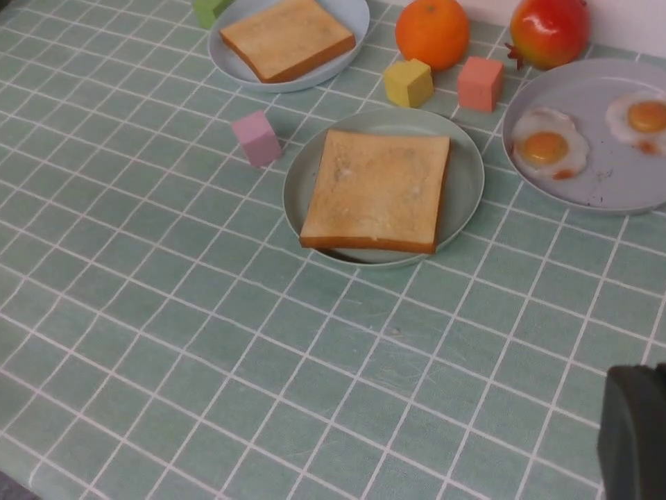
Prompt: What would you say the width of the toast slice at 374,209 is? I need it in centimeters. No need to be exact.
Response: 12 centimeters.

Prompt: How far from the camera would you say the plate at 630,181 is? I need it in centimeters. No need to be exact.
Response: 56 centimeters.

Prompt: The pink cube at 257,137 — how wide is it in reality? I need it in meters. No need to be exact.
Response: 0.03 meters.

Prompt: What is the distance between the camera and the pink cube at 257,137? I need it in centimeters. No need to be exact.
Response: 60 centimeters.

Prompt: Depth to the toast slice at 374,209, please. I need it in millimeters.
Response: 534 millimeters.

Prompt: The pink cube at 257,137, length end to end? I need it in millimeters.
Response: 49 millimeters.

